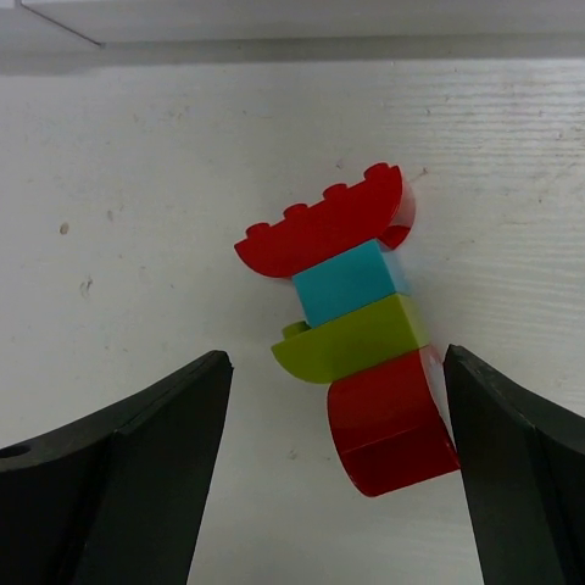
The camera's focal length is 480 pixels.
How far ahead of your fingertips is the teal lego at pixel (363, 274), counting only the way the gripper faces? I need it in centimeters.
2.5 centimeters.
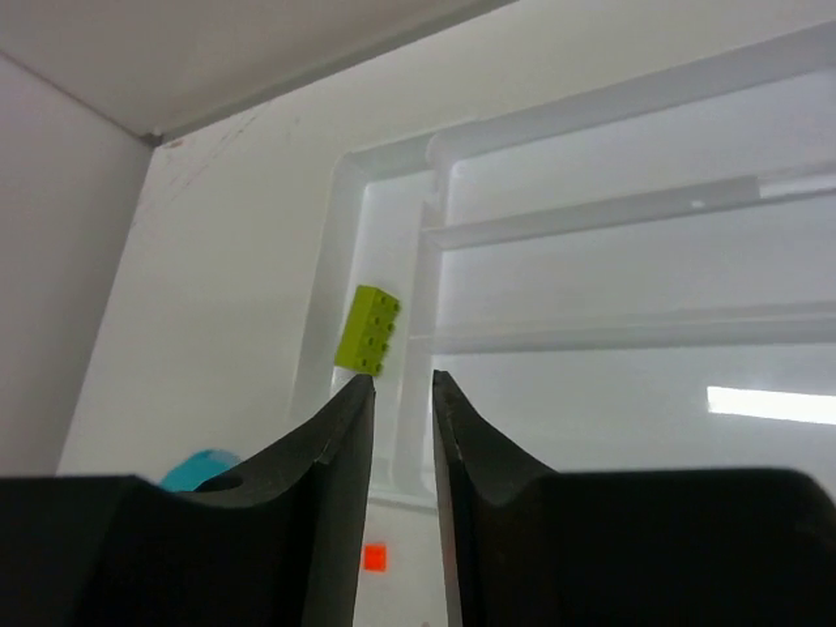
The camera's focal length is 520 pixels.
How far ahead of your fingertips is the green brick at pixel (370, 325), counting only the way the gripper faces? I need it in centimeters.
15.7 centimeters.
